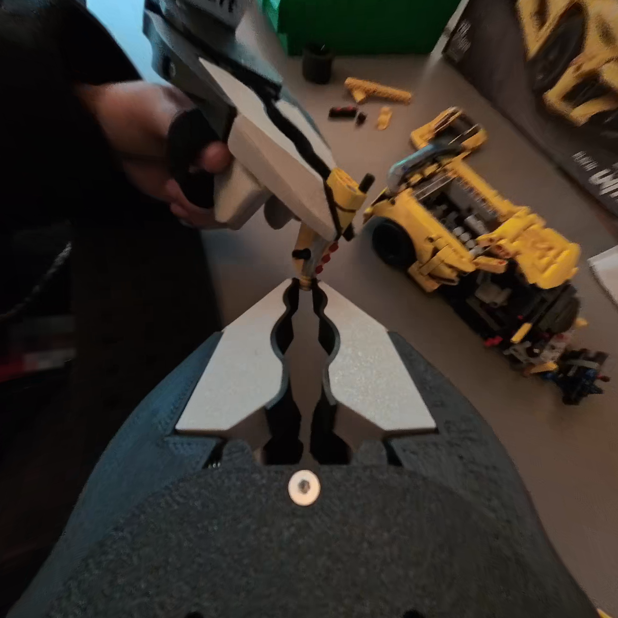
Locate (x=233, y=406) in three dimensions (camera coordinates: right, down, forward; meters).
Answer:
(-0.020, 0.026, 0.069)

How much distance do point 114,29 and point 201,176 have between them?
421mm

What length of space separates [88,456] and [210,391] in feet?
0.490

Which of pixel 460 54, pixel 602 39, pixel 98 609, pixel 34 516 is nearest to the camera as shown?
pixel 98 609

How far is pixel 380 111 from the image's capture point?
35.9cm

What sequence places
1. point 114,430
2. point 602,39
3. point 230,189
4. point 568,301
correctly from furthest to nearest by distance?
1. point 602,39
2. point 568,301
3. point 114,430
4. point 230,189

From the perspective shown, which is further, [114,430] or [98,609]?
[114,430]

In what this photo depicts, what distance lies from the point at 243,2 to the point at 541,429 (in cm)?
38.2

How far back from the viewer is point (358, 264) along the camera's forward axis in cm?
26.5

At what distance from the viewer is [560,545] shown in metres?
0.193

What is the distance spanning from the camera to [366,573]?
0.040 metres

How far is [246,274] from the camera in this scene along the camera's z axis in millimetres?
242

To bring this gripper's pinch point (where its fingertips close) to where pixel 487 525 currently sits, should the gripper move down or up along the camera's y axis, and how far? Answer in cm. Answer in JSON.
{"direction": "down", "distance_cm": 5.2}

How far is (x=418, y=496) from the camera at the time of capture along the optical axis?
48mm

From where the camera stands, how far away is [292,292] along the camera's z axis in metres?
0.122

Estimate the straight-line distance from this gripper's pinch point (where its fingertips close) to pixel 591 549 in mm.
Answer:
293

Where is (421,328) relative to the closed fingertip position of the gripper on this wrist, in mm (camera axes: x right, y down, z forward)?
(108, 34, 95)

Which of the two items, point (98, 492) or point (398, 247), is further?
point (398, 247)

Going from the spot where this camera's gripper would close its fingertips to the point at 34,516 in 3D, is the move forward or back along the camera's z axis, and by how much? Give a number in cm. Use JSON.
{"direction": "forward", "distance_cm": 4.0}

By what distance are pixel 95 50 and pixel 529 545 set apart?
0.298m

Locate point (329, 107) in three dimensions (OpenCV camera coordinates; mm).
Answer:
(28, -275, 355)

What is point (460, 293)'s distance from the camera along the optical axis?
251 mm

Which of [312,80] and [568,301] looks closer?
[568,301]

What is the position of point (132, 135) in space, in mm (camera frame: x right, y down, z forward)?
(-107, -106, 158)

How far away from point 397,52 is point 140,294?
1.796 feet

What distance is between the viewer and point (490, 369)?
0.791 ft

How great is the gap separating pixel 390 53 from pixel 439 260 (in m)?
0.433
